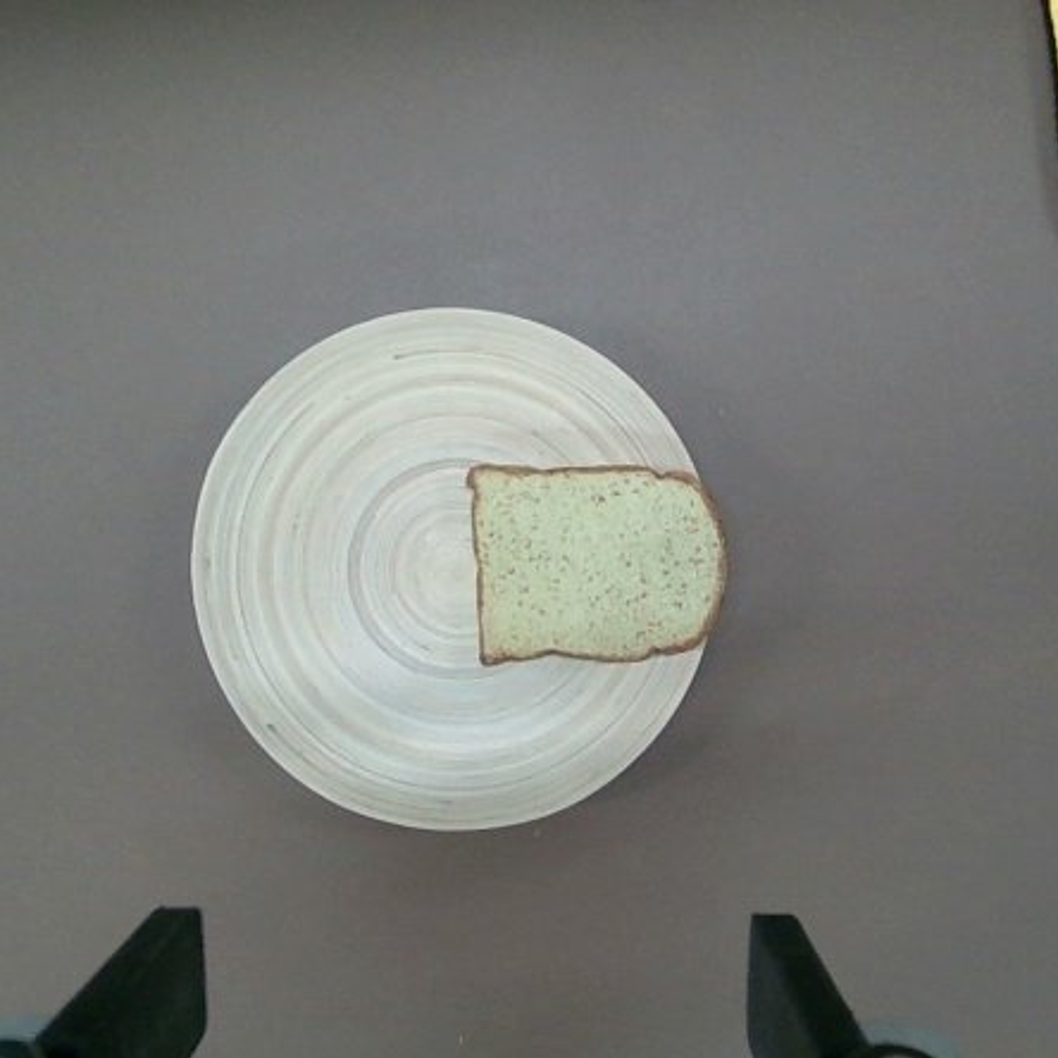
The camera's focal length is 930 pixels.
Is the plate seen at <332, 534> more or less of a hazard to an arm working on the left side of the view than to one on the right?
more
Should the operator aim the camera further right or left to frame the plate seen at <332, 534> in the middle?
left
